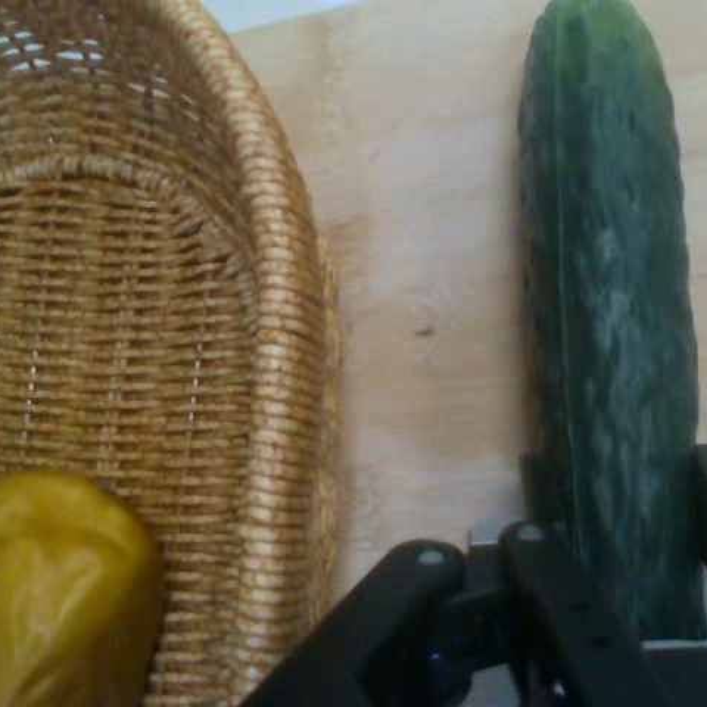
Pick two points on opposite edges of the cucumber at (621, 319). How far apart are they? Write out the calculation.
True size: about 3.6 cm
Edge pixels: (531, 325), (691, 315)
Apparent size = sqrt((691 - 531)^2 + (325 - 315)^2) = 160 px
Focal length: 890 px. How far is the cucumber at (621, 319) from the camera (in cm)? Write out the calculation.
Depth = focal length * true size / apparent size = 890 * 3.6 / 160 = 20.0 cm
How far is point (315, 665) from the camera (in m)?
0.107
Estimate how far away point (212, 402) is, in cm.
25.2
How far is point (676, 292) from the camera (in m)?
0.201
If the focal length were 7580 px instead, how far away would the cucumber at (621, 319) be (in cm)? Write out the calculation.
Depth = focal length * true size / apparent size = 7580 * 3.6 / 160 = 170.6 cm
